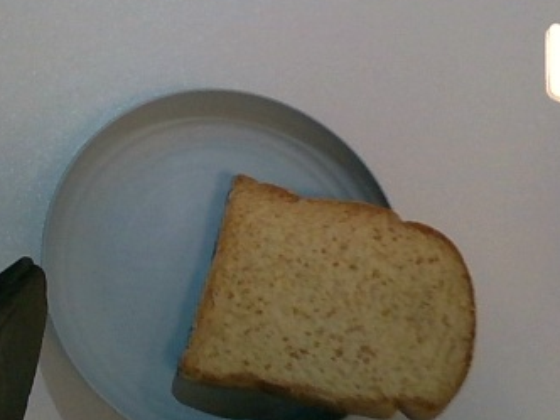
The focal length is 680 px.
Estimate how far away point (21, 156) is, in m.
0.374
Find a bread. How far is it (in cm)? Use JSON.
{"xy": [338, 304], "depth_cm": 34.2}
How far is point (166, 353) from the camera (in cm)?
33.6
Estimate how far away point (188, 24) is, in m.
0.454
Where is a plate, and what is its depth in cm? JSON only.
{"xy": [135, 211], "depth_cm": 37.1}
